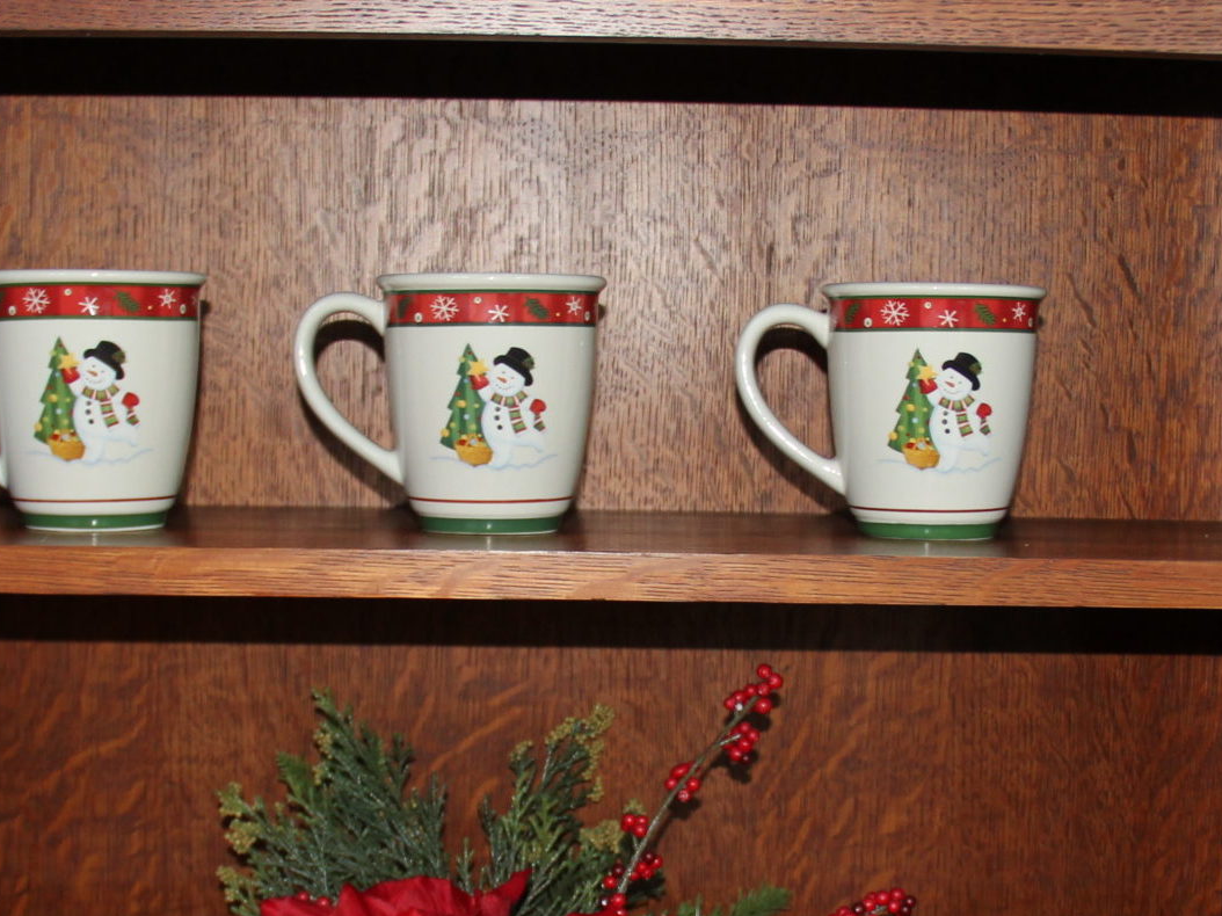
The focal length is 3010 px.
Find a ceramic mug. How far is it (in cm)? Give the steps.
Pixel: (473, 392)
Edges: (334, 292), (572, 482)
Size in the image = sqrt((572 - 334)^2 + (482 - 292)^2) = 305 px
Real size: about 12.6 cm
Depth = focal length * real size / size in the image = 3010 * 12.6 / 305 = 124.3 cm
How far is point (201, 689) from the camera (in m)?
1.43
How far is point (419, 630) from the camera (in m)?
1.43
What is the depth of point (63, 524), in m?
1.26
